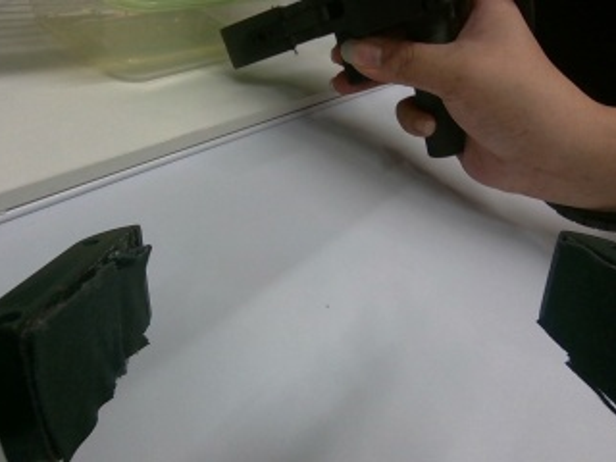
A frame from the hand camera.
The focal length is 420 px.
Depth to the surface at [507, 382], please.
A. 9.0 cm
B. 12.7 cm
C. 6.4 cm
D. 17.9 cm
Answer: D.
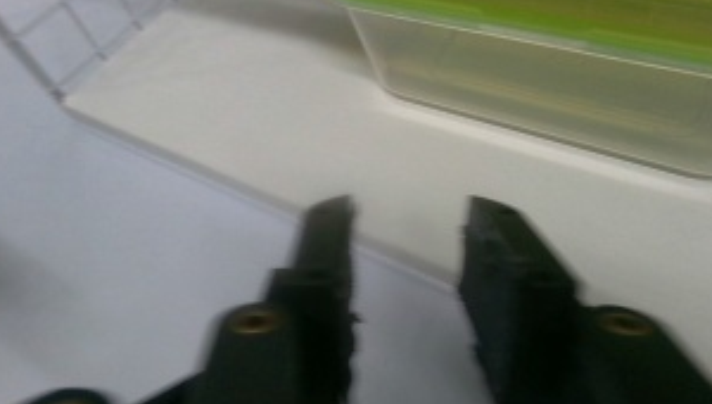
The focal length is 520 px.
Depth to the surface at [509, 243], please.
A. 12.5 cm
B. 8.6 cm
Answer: B.
